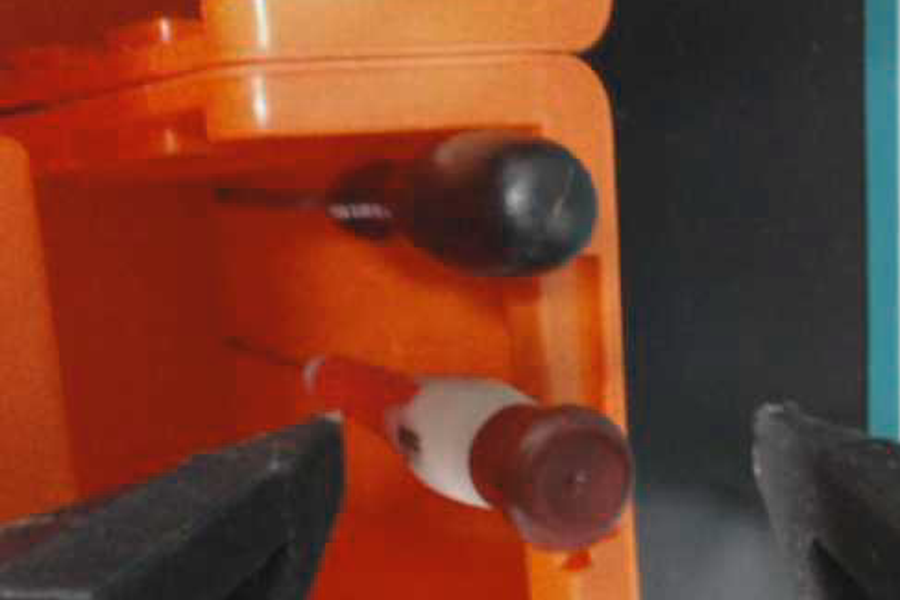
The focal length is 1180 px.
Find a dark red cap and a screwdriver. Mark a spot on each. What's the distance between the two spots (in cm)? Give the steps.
Dark red cap: pixel (551, 468), depth ≈ 14.8 cm
Screwdriver: pixel (499, 202), depth ≈ 14.7 cm
Gap across the image ≈ 3.4 cm
Depth gap = 14.8 - 14.7 = 0.1 cm
Straight-line distance = √(gap across the image² + depth gap²) = √(3.4² + 0.1²) = 3.4 cm
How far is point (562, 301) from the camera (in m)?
0.182
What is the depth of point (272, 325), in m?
0.281
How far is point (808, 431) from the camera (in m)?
0.148
